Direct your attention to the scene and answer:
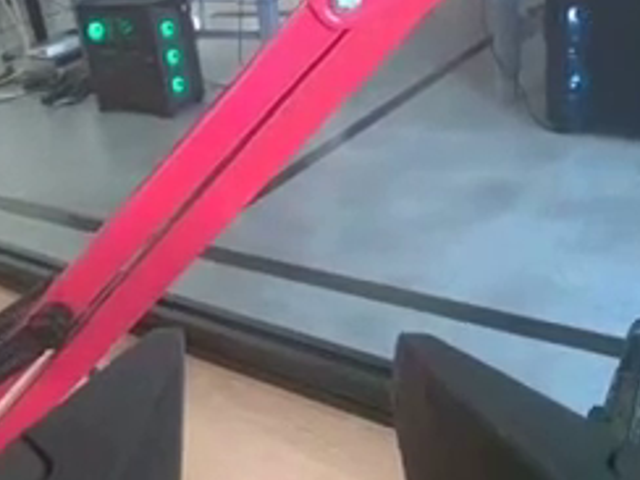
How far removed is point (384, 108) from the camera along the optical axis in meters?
3.603

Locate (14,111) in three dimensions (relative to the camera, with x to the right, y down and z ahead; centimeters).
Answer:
(-147.2, -61.8, 394.6)

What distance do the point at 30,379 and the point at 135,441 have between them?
185 millimetres

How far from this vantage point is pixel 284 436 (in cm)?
38.0

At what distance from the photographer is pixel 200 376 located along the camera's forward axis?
434 mm

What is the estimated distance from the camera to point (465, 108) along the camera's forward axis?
3.483m

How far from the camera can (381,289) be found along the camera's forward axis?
91.66 inches

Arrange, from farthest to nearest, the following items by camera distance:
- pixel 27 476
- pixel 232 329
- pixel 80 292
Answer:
pixel 232 329 → pixel 80 292 → pixel 27 476

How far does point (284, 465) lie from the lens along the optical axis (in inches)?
14.28

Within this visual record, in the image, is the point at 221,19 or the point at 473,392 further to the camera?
the point at 221,19

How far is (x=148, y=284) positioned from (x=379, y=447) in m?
0.174

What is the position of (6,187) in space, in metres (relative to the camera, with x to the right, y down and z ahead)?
(-1.172, -0.196, 3.058)

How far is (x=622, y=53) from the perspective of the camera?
116.72 inches

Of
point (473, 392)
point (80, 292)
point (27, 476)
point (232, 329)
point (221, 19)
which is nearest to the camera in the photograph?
point (27, 476)

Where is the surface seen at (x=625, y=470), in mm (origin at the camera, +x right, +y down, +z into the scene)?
(25, 19, 74)

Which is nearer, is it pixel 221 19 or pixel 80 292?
pixel 80 292

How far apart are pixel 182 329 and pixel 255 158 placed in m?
0.257

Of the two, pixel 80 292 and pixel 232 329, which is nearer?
pixel 80 292

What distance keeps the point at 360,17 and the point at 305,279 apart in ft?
7.374

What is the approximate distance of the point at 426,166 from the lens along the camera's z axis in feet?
9.995

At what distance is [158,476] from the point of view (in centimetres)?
8.5

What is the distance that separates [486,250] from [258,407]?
2.107 m

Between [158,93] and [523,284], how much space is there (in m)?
1.910
